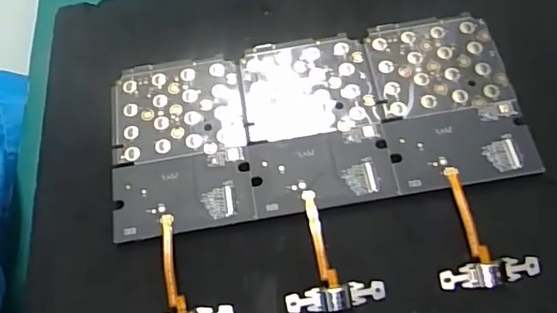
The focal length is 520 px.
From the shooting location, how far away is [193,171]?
213mm

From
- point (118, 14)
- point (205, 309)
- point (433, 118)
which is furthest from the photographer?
point (118, 14)

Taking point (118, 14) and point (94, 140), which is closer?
point (94, 140)

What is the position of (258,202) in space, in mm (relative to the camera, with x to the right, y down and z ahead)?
(-8, 18, 204)

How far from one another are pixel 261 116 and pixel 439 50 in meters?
0.083

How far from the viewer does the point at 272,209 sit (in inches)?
7.99

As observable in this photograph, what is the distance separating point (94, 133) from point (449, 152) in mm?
148

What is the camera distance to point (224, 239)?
0.200 metres

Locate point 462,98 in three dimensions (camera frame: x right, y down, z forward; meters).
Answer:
(0.076, -0.024, 0.216)

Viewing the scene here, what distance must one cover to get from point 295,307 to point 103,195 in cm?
8.9

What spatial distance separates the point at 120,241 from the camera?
0.667ft

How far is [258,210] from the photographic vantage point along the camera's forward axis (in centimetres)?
20.3

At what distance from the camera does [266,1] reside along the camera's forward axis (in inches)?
10.05

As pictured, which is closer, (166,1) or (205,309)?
(205,309)

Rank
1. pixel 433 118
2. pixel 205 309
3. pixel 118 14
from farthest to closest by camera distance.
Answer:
pixel 118 14 > pixel 433 118 > pixel 205 309

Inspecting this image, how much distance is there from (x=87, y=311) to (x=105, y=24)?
0.135 metres

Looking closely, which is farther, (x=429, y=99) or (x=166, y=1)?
(x=166, y=1)

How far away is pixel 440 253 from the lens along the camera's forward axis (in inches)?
7.60

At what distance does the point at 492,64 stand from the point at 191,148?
0.429 ft

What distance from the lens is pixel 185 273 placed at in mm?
195

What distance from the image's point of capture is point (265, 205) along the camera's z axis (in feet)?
0.666

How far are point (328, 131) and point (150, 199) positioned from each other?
7.7 cm

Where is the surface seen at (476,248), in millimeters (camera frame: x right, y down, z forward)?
(72, 34, 191)
